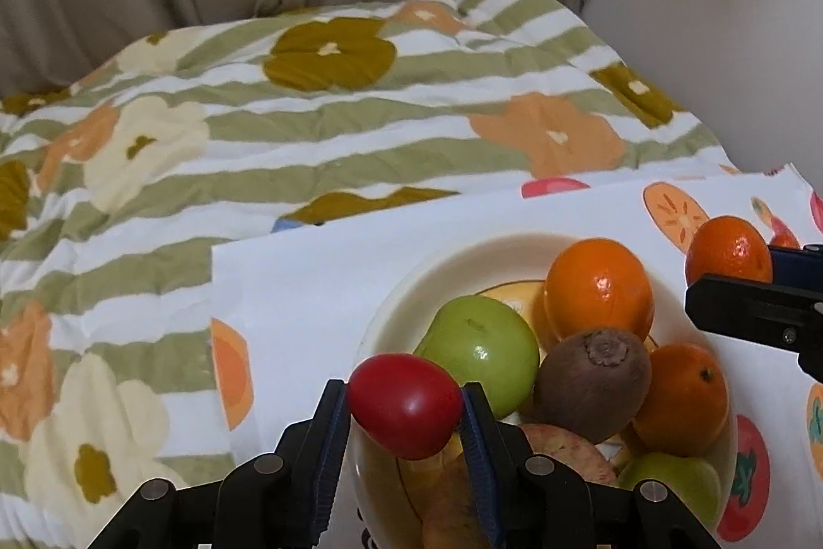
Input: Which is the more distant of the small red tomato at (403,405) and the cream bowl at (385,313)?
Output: The cream bowl
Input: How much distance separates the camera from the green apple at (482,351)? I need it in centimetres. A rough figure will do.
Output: 14 centimetres
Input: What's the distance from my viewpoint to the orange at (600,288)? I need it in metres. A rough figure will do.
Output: 0.16 metres
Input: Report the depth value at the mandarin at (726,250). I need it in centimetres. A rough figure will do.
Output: 9 centimetres
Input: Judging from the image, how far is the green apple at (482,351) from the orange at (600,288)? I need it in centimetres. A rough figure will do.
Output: 6 centimetres
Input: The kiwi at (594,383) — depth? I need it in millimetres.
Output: 127 millimetres
